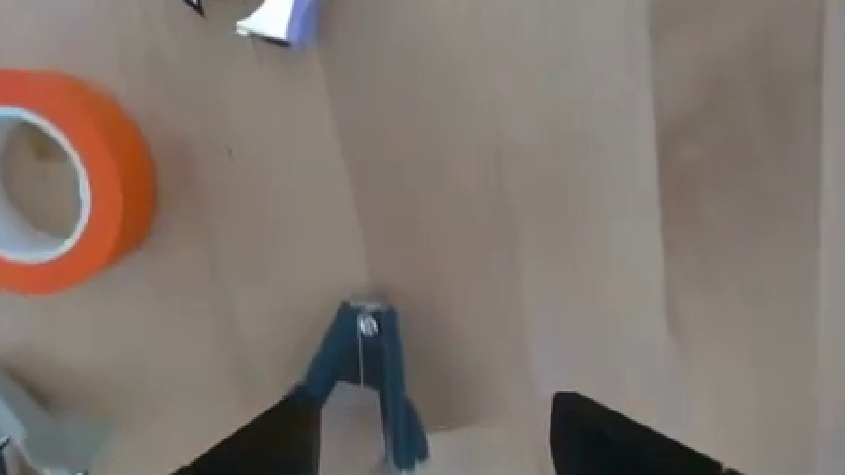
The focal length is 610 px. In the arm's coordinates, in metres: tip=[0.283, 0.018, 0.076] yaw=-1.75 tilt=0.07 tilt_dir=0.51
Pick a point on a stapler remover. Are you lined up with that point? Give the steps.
Stapler remover: at (372, 380)
Going straight down, the gripper lands at: (430, 288)
Error right in the image ≈ -0.018 m
Error up in the image ≈ -0.031 m
Image right, in the arm's axes = (cos(yaw), sin(yaw)) = (cos(-1.75), sin(-1.75)) = (-0.178, -0.984)
Image up, in the arm's axes = (-sin(yaw), cos(yaw)) = (0.984, -0.178)
Move = error right × image right + error up × image up = -0.018 × (-0.178, -0.984) + (-0.031) × (0.984, -0.178) = (-0.027, 0.023) m
New position = tip + move = (0.283, 0.018) + (-0.027, 0.023) = (0.256, 0.041) m
Distance to move = √((-0.027)² + 0.023²) = 0.035 m
Lined up (within 0.02 m)? 0.035 ≥ 0.02, so no
